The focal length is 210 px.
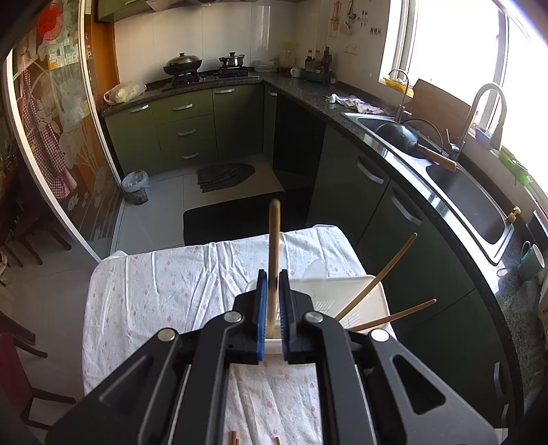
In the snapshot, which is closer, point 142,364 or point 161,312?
point 142,364

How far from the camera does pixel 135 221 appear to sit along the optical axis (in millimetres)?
1398

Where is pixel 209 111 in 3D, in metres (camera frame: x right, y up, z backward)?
(-0.484, 0.881, -1.408)

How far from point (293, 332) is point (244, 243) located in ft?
1.174

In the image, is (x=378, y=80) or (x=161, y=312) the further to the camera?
(x=378, y=80)

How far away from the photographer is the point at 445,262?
403 millimetres

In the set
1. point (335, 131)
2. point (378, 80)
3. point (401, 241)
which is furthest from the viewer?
point (378, 80)

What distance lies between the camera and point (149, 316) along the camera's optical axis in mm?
312

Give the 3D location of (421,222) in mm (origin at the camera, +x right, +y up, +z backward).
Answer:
(414, 7, -478)

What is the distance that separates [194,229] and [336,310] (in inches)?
52.01

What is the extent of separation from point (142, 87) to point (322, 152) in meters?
1.534

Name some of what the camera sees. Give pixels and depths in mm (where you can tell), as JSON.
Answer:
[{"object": "wooden chopstick", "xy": [274, 246]}, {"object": "white utensil holder", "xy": [346, 294], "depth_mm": 206}, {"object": "sink", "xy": [462, 191]}]

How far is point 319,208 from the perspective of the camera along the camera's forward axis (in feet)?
3.621

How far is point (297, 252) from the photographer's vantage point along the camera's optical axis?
0.423 m

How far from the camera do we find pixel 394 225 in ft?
1.933

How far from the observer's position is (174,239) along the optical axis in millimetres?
1311

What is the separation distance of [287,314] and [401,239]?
0.629 metres

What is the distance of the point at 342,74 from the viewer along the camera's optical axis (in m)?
1.264
